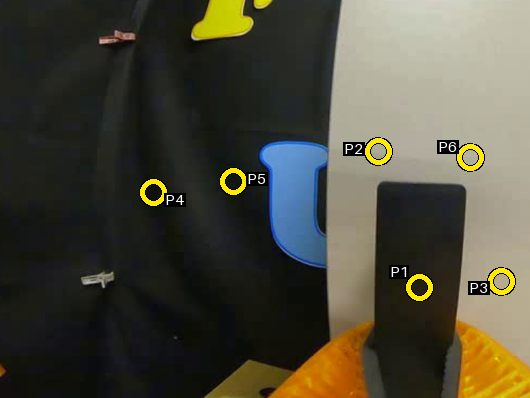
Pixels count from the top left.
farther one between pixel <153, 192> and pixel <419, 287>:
pixel <153, 192>
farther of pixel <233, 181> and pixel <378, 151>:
pixel <233, 181>
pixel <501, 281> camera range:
14.4 centimeters
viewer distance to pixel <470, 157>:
14.3 centimeters
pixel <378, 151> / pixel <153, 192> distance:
77.1 centimeters
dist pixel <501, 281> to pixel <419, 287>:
6.3 centimeters
